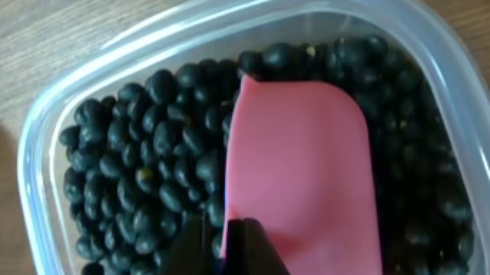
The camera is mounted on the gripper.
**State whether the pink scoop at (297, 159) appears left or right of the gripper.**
right

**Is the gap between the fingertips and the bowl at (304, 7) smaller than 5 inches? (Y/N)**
Y

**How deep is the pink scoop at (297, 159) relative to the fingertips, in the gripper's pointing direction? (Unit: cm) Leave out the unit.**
2.8

